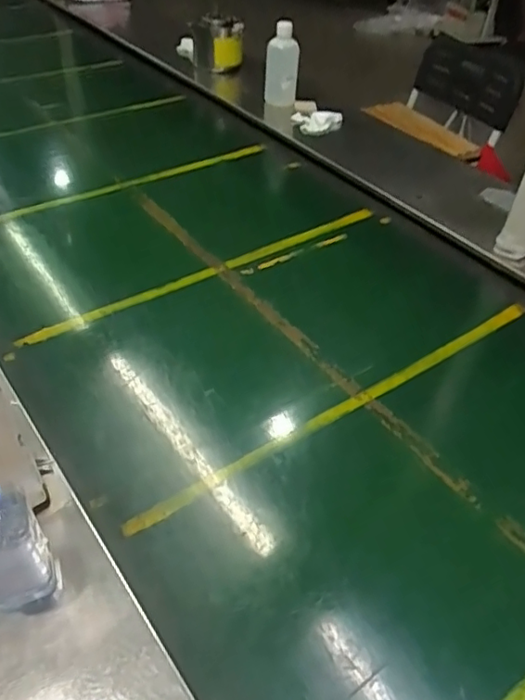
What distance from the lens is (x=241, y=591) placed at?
55.7 cm

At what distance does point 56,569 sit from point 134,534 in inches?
3.38

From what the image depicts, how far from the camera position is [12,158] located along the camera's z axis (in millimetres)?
1440

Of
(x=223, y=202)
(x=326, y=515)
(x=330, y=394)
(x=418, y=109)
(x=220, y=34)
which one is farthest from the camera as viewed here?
(x=418, y=109)

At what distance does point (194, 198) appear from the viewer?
1.252m

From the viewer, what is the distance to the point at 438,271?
3.129 ft

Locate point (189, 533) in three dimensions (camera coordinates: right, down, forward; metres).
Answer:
(-0.078, 0.197, 0.598)

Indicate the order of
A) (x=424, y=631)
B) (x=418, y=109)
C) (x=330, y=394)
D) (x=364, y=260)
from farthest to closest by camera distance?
(x=418, y=109), (x=364, y=260), (x=330, y=394), (x=424, y=631)

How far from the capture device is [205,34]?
1.434 meters

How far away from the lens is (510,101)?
1475 mm

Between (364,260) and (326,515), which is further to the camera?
(364,260)

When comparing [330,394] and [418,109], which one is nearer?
[330,394]

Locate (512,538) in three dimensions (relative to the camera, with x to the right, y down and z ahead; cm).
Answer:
(27.6, 20.8, 61.4)

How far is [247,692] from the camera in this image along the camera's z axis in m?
0.492

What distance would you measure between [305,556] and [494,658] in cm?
20.0

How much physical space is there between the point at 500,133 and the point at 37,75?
126.1cm

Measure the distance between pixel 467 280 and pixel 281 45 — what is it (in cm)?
69.7

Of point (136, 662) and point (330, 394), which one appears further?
point (330, 394)

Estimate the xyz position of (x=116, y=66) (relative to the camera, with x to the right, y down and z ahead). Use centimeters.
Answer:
(-40.9, -79.3, 159.9)

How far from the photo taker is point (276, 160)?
1276 mm

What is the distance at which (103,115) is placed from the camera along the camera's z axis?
1377 millimetres

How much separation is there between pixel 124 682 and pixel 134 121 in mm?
1295

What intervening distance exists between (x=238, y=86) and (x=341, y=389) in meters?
1.067
